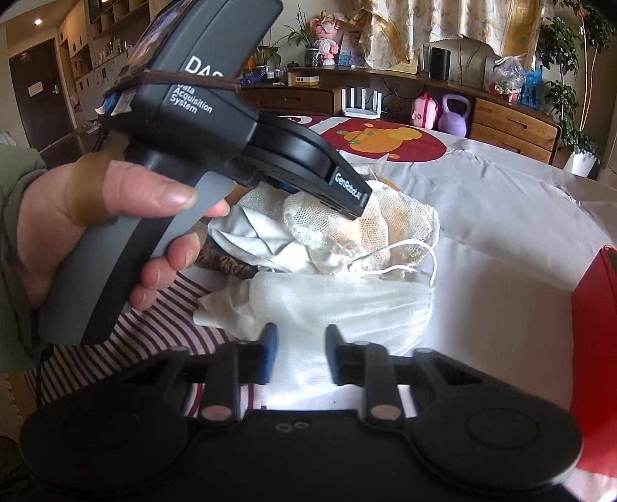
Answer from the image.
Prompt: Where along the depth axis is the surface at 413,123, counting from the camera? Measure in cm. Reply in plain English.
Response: The surface at 413,123 sits about 139.8 cm away.

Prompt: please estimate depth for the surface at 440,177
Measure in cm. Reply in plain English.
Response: I'd say 34.2 cm.

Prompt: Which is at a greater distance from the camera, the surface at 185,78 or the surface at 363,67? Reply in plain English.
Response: The surface at 363,67 is the more distant one.

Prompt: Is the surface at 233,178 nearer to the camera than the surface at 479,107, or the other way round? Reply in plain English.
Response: The surface at 233,178 is nearer the lens.

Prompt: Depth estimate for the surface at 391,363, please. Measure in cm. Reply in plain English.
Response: I'd estimate 8.7 cm.

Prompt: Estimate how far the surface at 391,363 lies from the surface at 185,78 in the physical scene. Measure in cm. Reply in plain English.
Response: Estimated: 11.8 cm.

